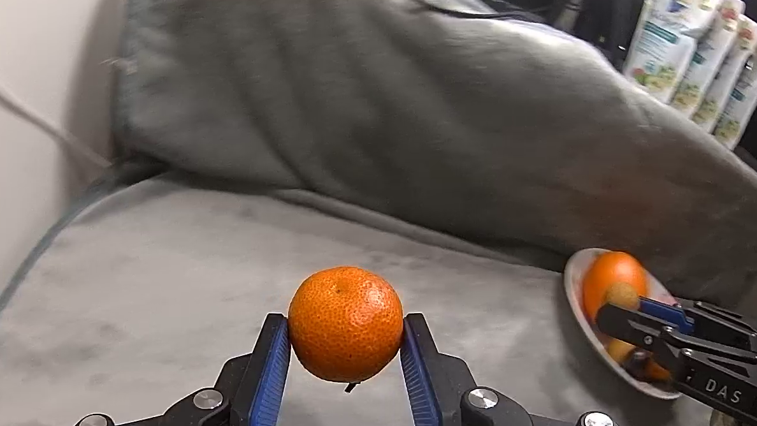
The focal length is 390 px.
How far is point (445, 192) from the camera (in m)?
0.32
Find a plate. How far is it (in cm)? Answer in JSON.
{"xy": [581, 261], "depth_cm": 32.8}
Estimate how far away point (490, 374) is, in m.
0.25
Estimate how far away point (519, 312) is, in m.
0.30
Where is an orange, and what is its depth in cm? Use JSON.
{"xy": [344, 313], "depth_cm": 10.6}
